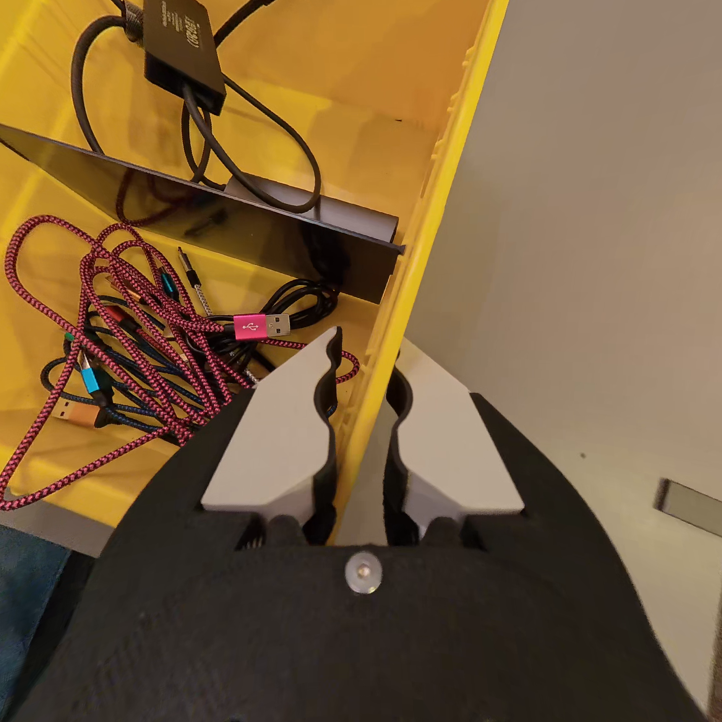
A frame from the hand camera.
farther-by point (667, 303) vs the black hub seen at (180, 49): 2.0 inches
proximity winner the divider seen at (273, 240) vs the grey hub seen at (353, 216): the divider
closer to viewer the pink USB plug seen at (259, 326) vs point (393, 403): point (393, 403)
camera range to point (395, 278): 4.7 inches
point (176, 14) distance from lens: 5.8 inches
